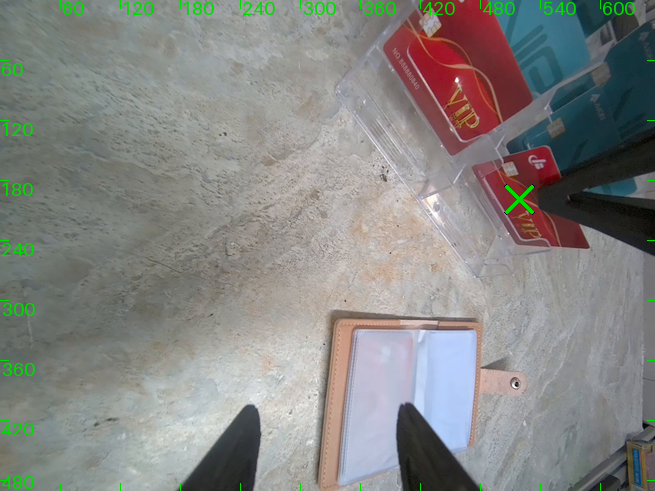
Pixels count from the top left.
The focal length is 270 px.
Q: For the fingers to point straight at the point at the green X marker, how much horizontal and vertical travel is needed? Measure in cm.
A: Right: 15.1 centimeters; up: 3.2 centimeters.
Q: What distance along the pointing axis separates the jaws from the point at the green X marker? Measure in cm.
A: 14.7 centimeters.
